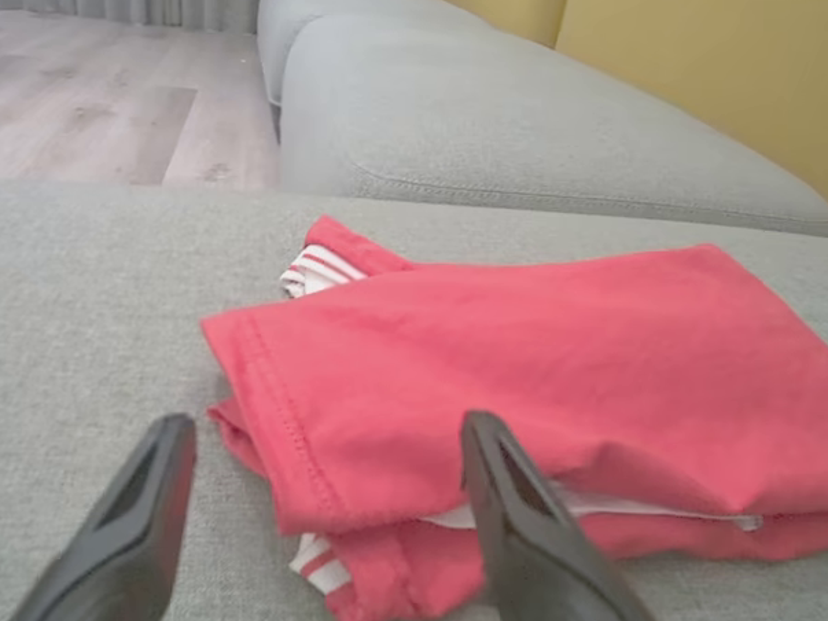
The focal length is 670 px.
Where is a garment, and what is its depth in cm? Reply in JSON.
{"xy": [571, 390], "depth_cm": 20.4}
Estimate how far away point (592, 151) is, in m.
0.67
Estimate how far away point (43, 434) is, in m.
0.21
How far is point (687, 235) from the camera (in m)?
0.43
